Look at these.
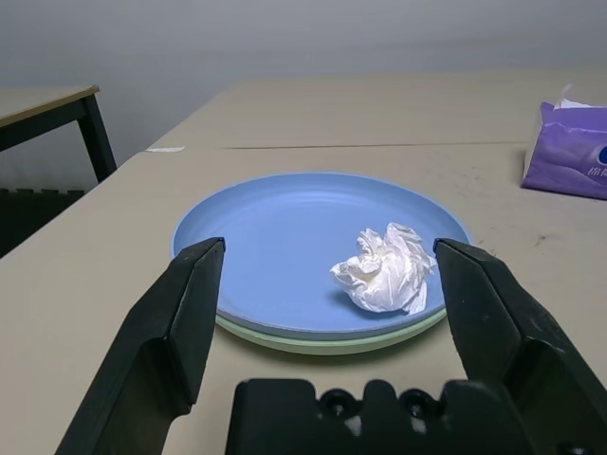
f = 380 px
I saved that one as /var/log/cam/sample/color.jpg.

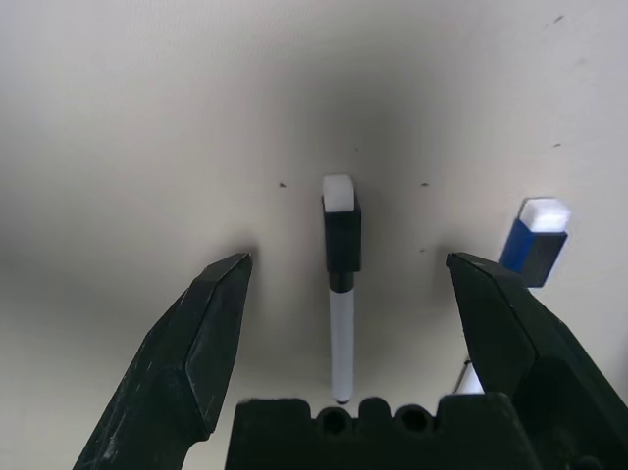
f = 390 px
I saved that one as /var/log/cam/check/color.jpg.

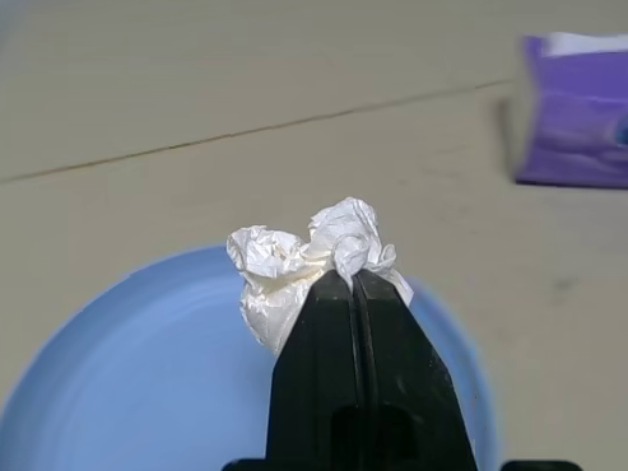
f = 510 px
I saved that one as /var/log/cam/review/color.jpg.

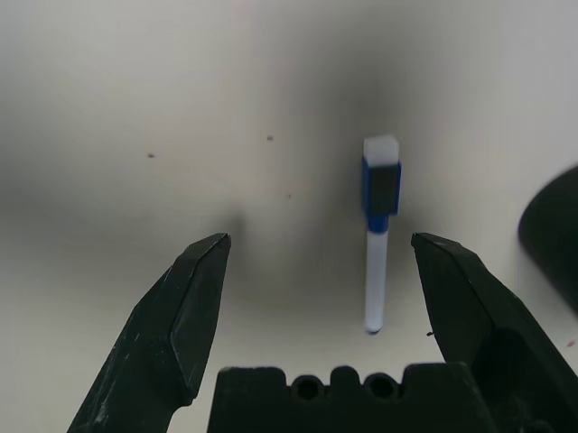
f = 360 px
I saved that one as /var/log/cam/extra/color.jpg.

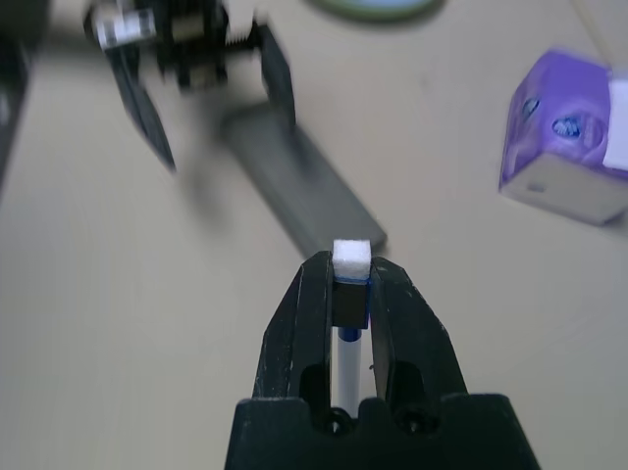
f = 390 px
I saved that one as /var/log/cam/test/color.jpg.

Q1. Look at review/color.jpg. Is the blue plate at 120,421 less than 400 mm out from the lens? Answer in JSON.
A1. {"estimate": true}

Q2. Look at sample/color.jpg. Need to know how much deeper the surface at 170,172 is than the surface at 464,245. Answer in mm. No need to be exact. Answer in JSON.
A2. {"estimate_mm": 323}

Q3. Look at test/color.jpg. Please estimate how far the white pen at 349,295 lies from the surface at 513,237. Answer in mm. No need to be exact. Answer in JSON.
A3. {"estimate_mm": 254}

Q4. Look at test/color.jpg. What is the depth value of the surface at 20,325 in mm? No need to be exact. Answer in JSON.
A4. {"estimate_mm": 242}

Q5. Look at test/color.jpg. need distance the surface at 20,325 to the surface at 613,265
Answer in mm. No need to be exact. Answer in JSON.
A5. {"estimate_mm": 442}

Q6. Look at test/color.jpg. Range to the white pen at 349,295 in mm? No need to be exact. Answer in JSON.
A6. {"estimate_mm": 117}

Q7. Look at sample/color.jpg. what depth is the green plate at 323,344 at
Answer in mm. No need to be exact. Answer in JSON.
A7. {"estimate_mm": 173}

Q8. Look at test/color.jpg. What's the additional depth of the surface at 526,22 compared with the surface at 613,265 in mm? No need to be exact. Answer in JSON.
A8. {"estimate_mm": 131}

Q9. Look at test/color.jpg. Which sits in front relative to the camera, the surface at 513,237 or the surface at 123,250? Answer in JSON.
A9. {"estimate": "surface at 123,250"}

